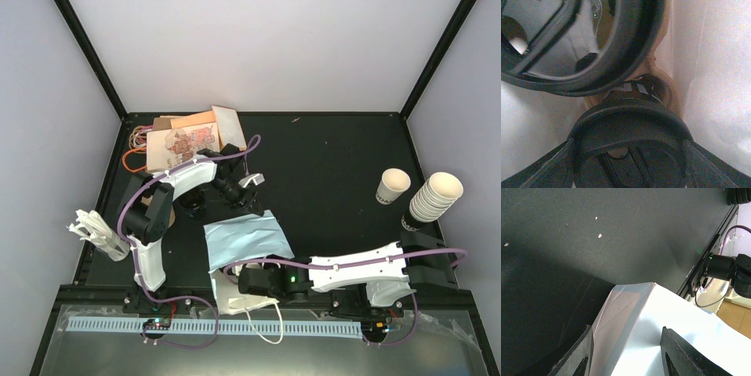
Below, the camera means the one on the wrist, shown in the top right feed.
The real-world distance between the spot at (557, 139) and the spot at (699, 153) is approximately 16.1 centimetres.
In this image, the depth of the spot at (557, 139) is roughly 18.1 centimetres.
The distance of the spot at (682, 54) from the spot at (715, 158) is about 13.1 centimetres.
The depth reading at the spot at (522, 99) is 14.8 centimetres.
